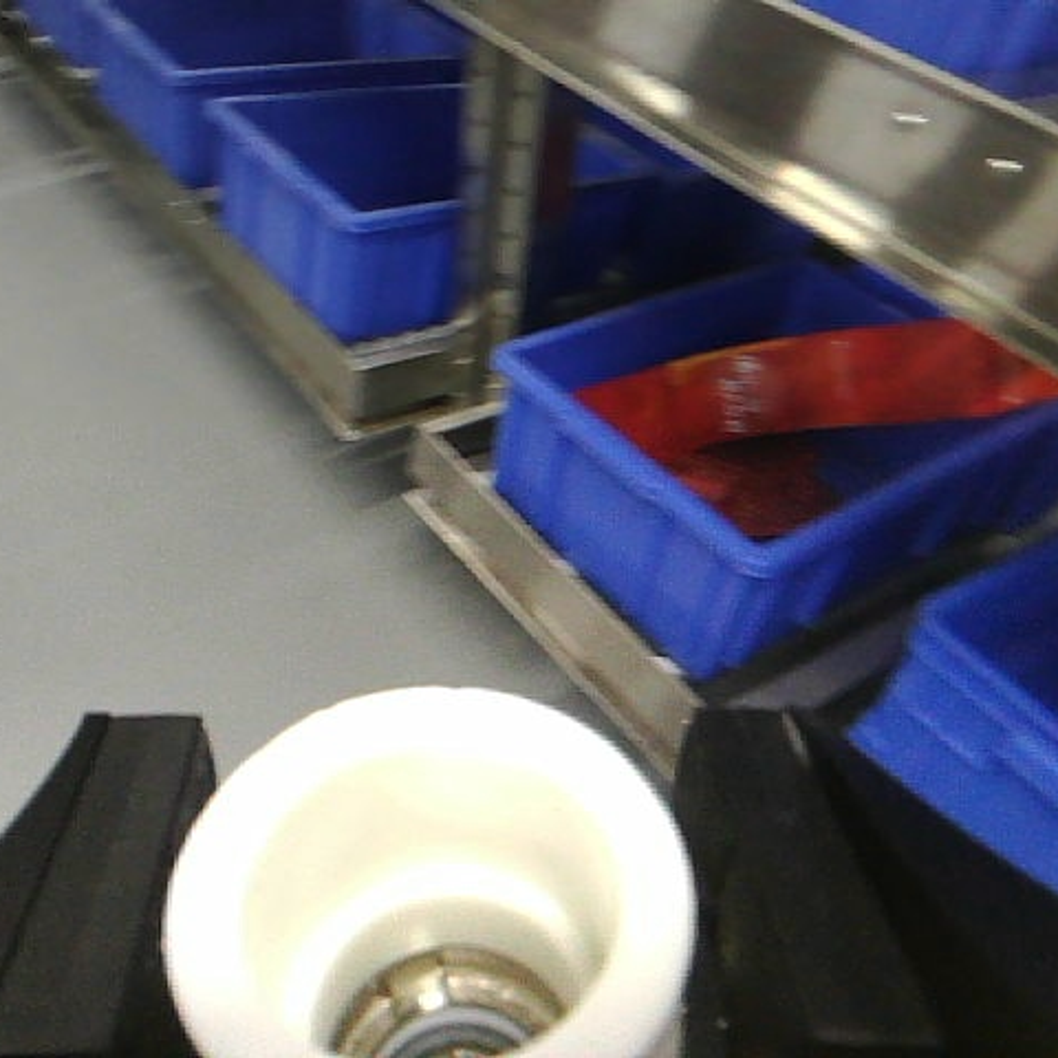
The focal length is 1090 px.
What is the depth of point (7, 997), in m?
0.08
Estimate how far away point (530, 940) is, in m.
0.12
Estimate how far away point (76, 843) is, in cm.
9.8
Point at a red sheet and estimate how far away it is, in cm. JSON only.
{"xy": [796, 406], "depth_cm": 124.1}
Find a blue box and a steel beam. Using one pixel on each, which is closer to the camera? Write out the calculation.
Blue box: pixel (686, 554), depth ≈ 96.8 cm
Steel beam: pixel (796, 113), depth ≈ 65.7 cm
Depths: 65.7 < 96.8
Answer: steel beam
